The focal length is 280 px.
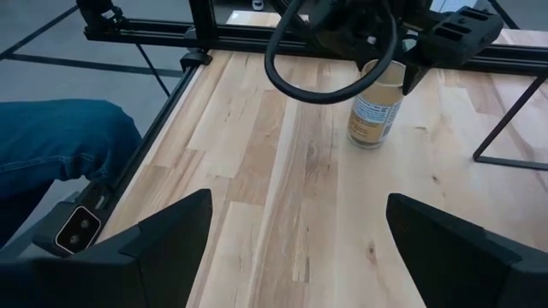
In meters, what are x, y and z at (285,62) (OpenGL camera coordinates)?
(0.020, 0.185, -0.549)

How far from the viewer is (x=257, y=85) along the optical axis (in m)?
0.503

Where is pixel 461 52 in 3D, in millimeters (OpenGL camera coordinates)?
(143, 80, -211)

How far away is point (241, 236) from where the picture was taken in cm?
32.0

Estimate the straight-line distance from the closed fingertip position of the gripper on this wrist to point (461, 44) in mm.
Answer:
199

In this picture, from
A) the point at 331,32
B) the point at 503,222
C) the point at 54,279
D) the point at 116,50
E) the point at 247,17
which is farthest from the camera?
the point at 116,50

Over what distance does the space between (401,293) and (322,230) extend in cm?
10.0

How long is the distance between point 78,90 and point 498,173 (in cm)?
208.0

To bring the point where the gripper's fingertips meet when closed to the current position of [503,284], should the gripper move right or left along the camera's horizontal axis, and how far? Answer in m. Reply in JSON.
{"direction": "right", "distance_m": 0.039}

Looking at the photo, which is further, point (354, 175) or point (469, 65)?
point (469, 65)

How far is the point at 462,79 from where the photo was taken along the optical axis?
509mm

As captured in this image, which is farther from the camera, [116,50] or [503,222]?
[116,50]

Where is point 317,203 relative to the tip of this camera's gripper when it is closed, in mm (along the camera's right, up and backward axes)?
(42, -40, -238)

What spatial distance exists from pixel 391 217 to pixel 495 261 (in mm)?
44

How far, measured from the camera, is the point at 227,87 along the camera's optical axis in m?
0.498

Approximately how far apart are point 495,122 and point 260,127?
372mm

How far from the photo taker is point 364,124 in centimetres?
36.9

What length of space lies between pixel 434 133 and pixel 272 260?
31.1cm

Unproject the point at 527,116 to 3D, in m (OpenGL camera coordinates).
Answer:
(0.409, 0.064, -0.445)

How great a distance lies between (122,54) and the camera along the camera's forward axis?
77.69 inches

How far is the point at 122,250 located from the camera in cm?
6.1

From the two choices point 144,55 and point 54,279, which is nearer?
point 54,279

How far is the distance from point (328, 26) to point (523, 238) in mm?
325

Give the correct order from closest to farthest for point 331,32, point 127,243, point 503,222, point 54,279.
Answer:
1. point 54,279
2. point 127,243
3. point 331,32
4. point 503,222

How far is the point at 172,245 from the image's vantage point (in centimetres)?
7.4

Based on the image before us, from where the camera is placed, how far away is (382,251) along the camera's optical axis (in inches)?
12.09

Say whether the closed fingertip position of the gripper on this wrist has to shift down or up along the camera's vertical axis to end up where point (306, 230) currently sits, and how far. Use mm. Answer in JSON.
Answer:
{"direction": "down", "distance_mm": 68}
